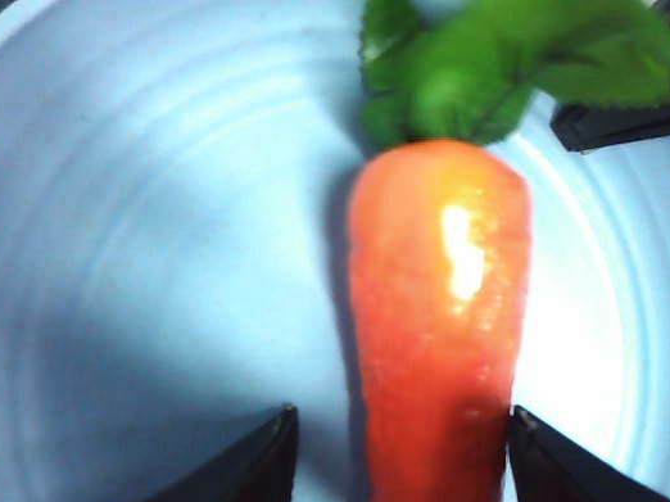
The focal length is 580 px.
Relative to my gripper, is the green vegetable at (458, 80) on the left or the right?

right

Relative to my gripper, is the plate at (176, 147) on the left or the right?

left

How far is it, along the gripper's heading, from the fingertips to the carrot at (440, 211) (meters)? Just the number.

0.009

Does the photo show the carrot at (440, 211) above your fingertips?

yes

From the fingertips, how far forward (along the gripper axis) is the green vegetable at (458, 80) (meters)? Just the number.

0.023

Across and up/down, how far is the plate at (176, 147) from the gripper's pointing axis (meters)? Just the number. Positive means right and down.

[-0.050, -0.059]

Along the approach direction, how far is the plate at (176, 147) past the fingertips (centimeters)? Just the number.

2.6

